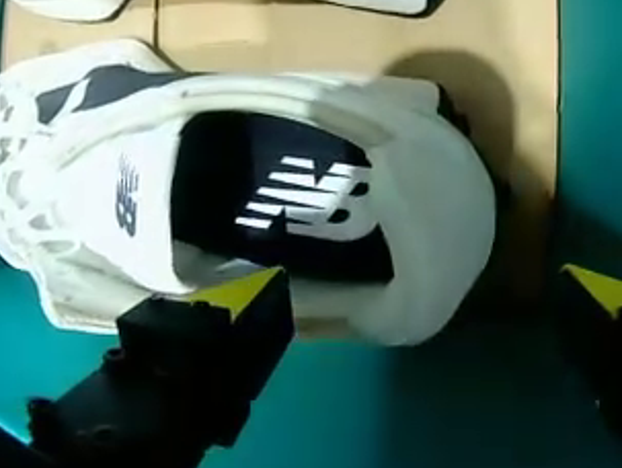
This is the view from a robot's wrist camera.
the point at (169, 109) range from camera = 11 centimeters
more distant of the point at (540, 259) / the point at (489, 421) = the point at (540, 259)
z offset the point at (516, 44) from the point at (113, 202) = 4 centimeters
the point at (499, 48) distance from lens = 17 centimeters
